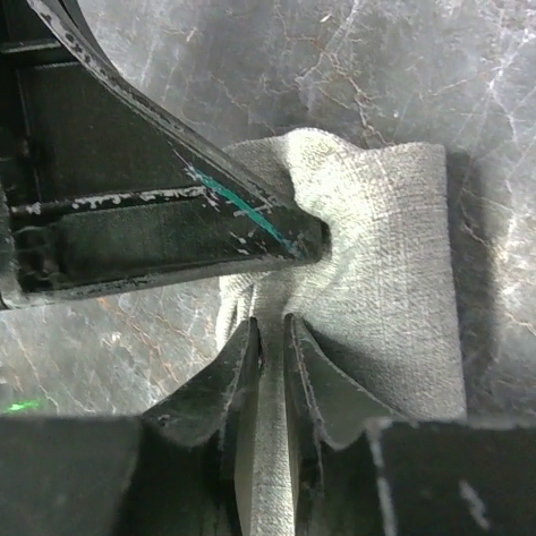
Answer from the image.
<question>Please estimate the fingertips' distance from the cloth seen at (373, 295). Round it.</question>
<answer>around 0.04 m</answer>
